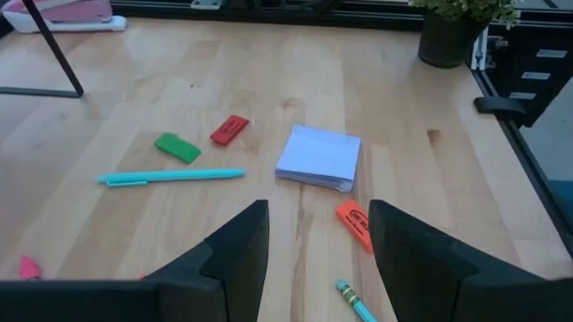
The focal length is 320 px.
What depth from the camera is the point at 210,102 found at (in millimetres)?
399

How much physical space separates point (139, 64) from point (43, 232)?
0.877ft

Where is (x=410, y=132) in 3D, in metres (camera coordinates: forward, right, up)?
(0.363, 0.141, 0.032)

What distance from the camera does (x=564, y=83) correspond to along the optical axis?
0.561m

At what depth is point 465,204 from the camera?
0.971 feet

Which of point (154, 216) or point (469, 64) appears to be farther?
point (469, 64)

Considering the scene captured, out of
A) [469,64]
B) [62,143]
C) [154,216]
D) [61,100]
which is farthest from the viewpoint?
[469,64]

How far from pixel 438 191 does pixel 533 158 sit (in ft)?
0.417

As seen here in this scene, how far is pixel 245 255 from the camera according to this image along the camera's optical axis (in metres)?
0.074

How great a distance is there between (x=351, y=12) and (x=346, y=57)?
118 mm

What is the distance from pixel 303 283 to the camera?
0.247m

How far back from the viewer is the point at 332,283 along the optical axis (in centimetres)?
24.7

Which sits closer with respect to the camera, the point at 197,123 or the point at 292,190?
the point at 292,190

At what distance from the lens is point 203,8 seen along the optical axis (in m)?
0.533

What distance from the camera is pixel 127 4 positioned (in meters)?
0.547

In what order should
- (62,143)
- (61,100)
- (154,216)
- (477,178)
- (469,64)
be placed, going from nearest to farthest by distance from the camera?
(154,216) < (477,178) < (62,143) < (61,100) < (469,64)

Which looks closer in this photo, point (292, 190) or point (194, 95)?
point (292, 190)

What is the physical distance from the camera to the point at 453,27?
398 mm

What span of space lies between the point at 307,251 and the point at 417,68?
0.326 m

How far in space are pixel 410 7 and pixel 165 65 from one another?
41.4 cm

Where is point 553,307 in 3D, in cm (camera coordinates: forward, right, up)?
(3.9, 3.4, -1.8)

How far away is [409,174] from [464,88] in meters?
0.188

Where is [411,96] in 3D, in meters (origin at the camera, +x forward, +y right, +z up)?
(0.409, 0.161, 0.084)
